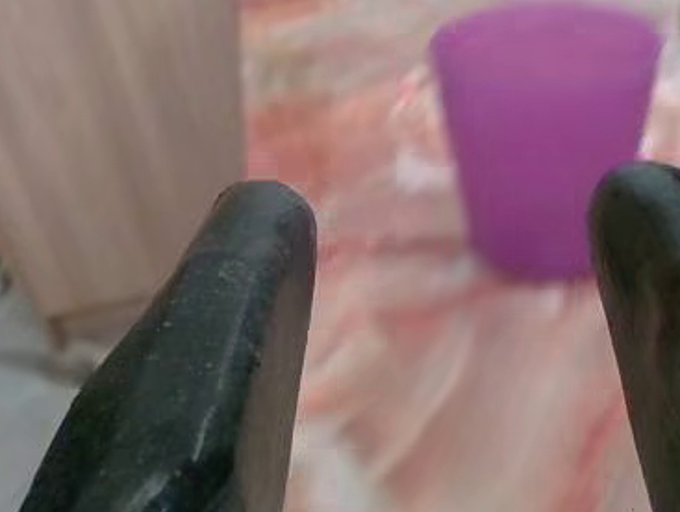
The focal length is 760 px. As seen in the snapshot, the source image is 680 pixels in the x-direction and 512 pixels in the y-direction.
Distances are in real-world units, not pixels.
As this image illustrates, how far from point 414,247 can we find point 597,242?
18.8cm

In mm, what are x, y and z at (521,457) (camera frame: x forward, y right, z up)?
(208, 50, -55)

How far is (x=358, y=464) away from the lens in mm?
215

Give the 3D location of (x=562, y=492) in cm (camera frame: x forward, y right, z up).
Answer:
(19.8, 5.8, -6.1)

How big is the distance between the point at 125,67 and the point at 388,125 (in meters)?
0.825

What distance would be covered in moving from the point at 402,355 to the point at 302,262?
159 mm

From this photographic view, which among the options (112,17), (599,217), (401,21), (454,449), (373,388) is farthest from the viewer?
(112,17)

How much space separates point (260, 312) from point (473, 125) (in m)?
0.176

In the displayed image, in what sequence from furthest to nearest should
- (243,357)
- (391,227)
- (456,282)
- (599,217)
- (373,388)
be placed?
(391,227) > (456,282) > (373,388) > (599,217) > (243,357)

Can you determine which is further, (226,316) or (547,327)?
(547,327)

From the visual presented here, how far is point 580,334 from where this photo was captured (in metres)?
0.240

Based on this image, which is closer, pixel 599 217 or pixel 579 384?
pixel 599 217

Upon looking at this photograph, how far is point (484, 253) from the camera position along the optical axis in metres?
0.273

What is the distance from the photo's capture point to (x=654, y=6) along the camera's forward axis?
1.489ft

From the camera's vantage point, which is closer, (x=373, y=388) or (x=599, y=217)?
(x=599, y=217)

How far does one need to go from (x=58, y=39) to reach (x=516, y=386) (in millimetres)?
1006

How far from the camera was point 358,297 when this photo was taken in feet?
0.894

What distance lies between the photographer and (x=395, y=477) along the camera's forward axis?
0.688ft

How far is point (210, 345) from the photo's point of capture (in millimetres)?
65

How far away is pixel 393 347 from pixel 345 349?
1.6 centimetres

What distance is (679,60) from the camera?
1.264 ft

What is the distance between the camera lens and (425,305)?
0.263 metres

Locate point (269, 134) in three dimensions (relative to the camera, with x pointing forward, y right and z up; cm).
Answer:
(38.6, -3.6, 6.3)
